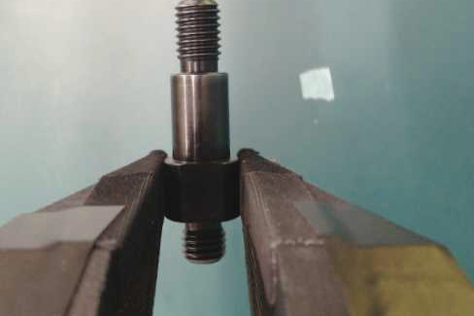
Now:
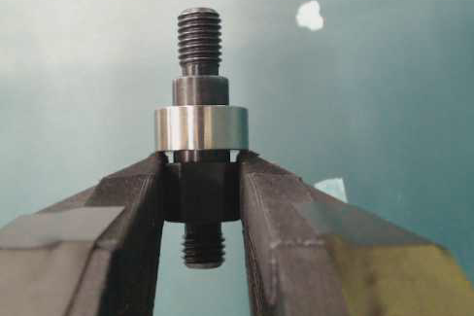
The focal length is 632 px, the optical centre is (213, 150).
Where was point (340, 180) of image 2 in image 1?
[327, 71]
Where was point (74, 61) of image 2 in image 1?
out of view
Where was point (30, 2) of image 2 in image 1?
out of view
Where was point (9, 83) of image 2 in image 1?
out of view
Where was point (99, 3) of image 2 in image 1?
out of view
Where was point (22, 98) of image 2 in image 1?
out of view
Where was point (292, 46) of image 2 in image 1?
out of view
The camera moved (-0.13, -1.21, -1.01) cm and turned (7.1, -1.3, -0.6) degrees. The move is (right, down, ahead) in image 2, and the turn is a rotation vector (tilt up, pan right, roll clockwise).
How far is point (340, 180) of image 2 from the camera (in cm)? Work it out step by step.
In image 1: (327, 71)
Lens distortion: small
Corrected for the turn = (327, 71) rotated by (-7.1, 1.3, 0.6) degrees = (341, 151)
Parallax in y = 151 - 180 = -29 px
Pixels from centre = 151 - 150 = 1 px
Depth = (focal length × move down - pixels from centre × move ahead) / parallax = (632 × (-1.21) - 1 × (-1.01)) / (-29) = (-764.72 - (-1.01)) / (-29) = -763.71 / (-29) = 26.3 cm
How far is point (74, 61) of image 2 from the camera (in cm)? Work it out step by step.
In image 1: out of view, so can't triangulate
Estimated depth ≈ 30.8 cm
